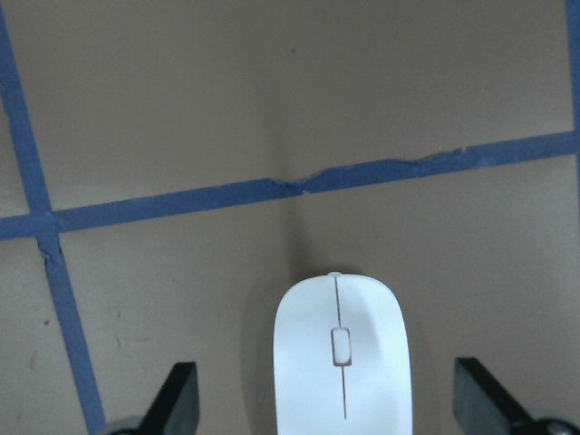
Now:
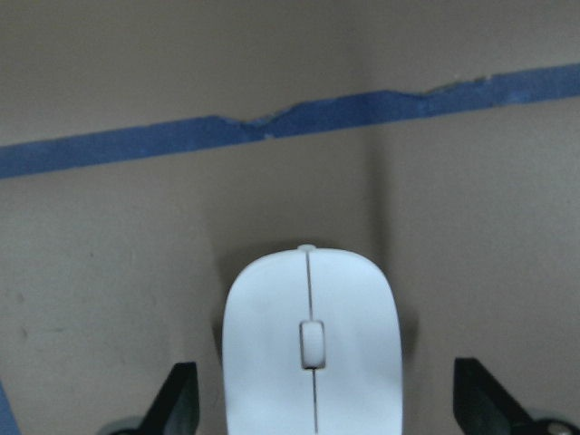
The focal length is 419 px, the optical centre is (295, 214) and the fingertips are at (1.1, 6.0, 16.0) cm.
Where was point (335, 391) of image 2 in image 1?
[359, 384]
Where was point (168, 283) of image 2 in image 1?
[230, 302]
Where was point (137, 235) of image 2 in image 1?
[208, 265]
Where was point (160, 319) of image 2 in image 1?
[223, 330]
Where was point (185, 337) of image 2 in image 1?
[242, 344]
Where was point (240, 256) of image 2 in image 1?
[285, 281]
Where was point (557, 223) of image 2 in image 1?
[526, 255]
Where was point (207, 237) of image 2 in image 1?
[260, 267]
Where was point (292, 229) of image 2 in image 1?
[323, 260]
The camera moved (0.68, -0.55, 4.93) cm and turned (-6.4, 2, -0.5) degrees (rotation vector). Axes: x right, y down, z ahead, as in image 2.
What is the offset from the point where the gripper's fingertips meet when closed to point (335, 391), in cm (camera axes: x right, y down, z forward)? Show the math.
Match in image 1: (359, 384)
Lens distortion: small
With the camera's turn undone = (359, 384) rotated by (6.4, -2, 0.5) degrees = (341, 331)
Disparity in y = 331 - 391 = -60 px
Pixels from centre = 331 - 214 = 117 px
Depth = (focal length * move down - pixels from centre * move ahead) / disparity = (419 * (-0.55) - 117 * 4.93) / (-60) = (-230.45 - 576.81) / (-60) = -807.26 / (-60) = 13.5 cm
Right of the camera = (x - centre x) * depth / focal length = (335 - 295) * 13.5 / 419 = 1.3 cm
Down from the camera = (y - centre y) * depth / focal length = (391 - 214) * 13.5 / 419 = 5.7 cm
Offset = (right, down, depth) - fingertips = (1.3, 5.7, 13.5) - (1.1, 6.0, 16.0) = (0.2, -0.3, -2.5) cm
Between the fingers? maybe
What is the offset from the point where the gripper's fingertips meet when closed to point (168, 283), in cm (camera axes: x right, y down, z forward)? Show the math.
Match in image 1: (230, 302)
Lens distortion: small
With the camera's turn undone = (230, 302) rotated by (6.4, -2, 0.5) degrees = (216, 254)
Disparity in x = 216 - 168 = 48 px
Pixels from centre = 216 - 295 = -79 px
Depth = (focal length * move right - pixels from centre * move ahead) / disparity = (419 * 0.68 - (-79) * 4.93) / 48 = (284.92 - (-389.47)) / 48 = 674.39 / 48 = 14.0 cm
Right of the camera = (x - centre x) * depth / focal length = (168 - 295) * 14.0 / 419 = -4.2 cm
Down from the camera = (y - centre y) * depth / focal length = (283 - 214) * 14.0 / 419 = 2.3 cm
Offset = (right, down, depth) - fingertips = (-4.2, 2.3, 14.0) - (1.1, 6.0, 16.0) = (-5.3, -3.7, -2.0) cm
Between the fingers? no
